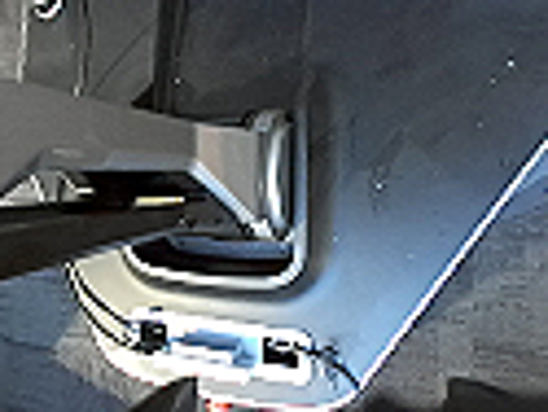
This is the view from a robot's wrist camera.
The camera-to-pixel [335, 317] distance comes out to 15.5 in.
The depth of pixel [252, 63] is 18.1 in.
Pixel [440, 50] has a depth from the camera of 14.6 in.
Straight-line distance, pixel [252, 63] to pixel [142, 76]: 5.5 in.
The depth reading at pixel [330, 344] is 15.5 in.
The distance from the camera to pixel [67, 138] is 6.2 in.
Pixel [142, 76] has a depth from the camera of 18.7 in.
